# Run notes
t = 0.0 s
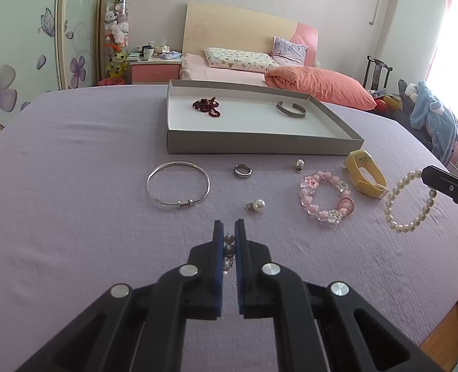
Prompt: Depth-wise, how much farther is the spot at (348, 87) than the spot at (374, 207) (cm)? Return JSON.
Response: {"estimate_cm": 95.9}

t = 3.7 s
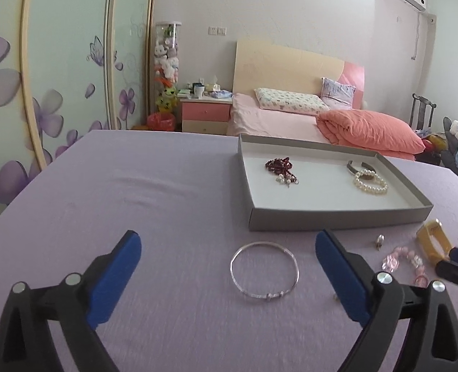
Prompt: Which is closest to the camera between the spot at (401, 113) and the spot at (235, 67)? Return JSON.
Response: {"estimate": "spot at (235, 67)"}

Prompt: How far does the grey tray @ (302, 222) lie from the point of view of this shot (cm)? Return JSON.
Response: {"estimate_cm": 24.3}

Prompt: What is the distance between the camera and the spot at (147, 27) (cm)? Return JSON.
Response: {"estimate_cm": 164.3}

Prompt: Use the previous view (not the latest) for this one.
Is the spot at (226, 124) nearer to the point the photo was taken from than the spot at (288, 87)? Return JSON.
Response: {"estimate": true}

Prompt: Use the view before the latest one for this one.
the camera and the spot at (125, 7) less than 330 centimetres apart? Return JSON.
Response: {"estimate": true}

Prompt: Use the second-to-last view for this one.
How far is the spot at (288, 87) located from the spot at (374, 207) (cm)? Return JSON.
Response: {"estimate_cm": 123.0}

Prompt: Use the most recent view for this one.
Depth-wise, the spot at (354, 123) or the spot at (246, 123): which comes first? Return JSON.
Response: {"estimate": "spot at (354, 123)"}

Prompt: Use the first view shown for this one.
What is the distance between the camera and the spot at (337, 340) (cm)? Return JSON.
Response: {"estimate_cm": 4.6}

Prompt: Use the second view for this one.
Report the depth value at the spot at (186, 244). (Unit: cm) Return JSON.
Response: {"estimate_cm": 22.6}

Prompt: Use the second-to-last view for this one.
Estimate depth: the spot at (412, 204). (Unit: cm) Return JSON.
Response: {"estimate_cm": 28.3}

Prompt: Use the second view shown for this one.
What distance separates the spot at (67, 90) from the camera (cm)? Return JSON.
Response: {"estimate_cm": 83.5}

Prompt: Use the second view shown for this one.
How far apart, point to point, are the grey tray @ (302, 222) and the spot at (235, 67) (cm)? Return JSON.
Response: {"estimate_cm": 207.1}

